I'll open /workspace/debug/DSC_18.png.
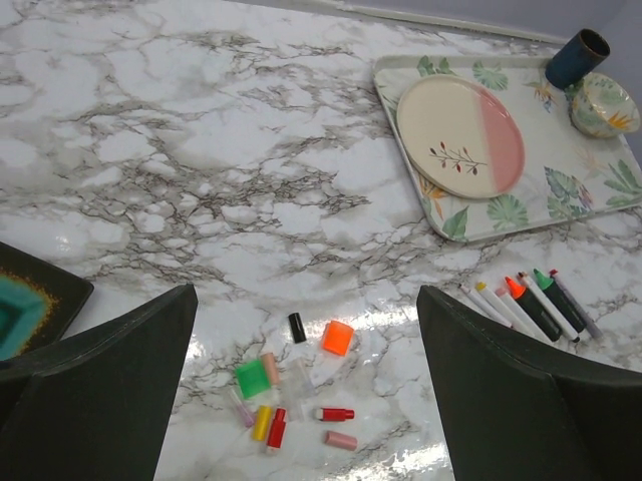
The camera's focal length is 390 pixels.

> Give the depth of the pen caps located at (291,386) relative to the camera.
39.0 cm.
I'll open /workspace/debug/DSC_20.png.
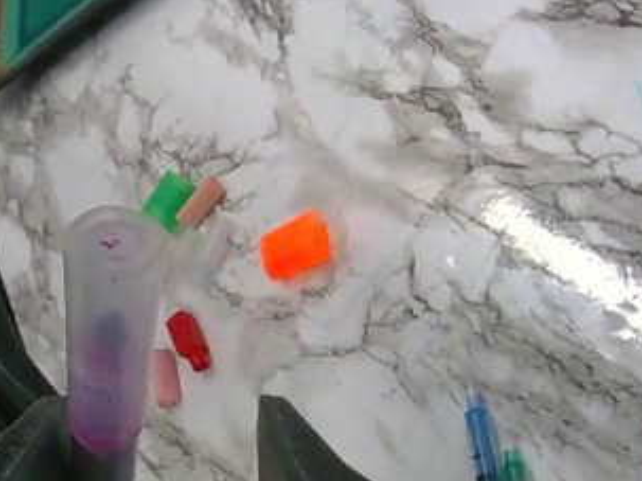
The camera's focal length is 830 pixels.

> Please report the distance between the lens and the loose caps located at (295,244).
39.8 cm.
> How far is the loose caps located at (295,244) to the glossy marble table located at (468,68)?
11.2 cm.
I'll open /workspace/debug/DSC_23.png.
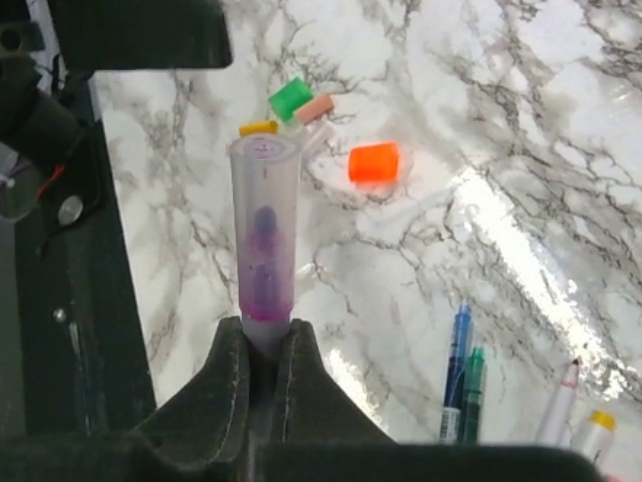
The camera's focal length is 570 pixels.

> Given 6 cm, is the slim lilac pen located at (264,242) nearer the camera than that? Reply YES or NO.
NO.
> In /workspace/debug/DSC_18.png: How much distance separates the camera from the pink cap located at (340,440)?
38.0 cm.
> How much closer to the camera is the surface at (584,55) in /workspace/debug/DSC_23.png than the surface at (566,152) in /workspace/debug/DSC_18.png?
27.6 cm.
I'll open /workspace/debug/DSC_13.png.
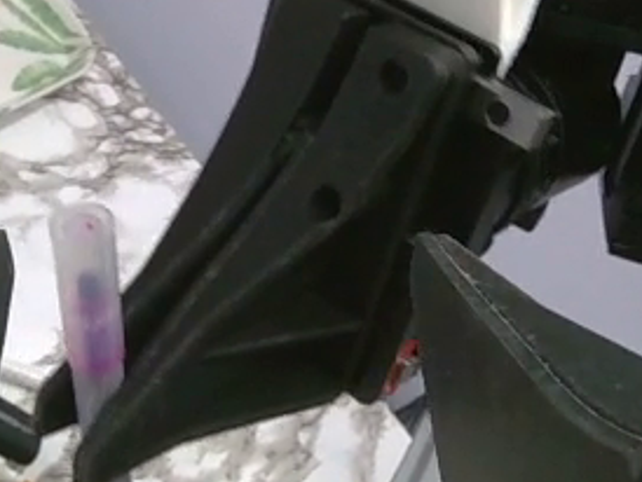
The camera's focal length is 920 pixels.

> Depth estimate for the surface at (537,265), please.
70.2 cm.
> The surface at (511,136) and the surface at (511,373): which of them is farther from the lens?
The surface at (511,136).
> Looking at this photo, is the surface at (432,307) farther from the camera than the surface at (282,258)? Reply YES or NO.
NO.
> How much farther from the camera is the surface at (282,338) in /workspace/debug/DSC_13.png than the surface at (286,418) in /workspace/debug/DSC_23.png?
14.3 cm.
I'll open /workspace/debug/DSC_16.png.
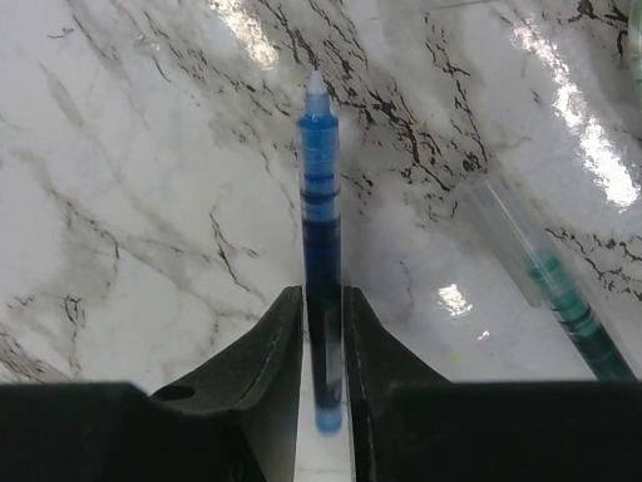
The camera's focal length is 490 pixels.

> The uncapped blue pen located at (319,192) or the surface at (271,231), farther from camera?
The surface at (271,231).
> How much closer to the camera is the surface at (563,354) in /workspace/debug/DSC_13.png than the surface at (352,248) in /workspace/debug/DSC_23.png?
28.3 cm.
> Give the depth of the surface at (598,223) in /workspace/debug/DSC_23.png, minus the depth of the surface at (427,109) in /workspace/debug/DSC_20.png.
-8.2 cm.
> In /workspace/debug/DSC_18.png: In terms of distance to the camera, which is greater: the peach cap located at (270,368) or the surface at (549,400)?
The peach cap located at (270,368).
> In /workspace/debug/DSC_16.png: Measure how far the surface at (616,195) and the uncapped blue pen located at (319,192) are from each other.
7.8 cm.
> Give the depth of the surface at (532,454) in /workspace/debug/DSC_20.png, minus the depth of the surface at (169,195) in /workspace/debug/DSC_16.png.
16.2 cm.
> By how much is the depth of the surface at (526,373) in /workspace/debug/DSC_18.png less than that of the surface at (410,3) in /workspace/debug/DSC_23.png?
37.6 cm.
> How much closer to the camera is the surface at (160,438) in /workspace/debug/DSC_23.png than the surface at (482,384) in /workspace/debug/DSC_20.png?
26.4 cm.
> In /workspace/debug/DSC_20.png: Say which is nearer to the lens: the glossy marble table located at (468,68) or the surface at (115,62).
The glossy marble table located at (468,68).
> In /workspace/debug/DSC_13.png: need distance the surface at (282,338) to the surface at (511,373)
13.2 cm.
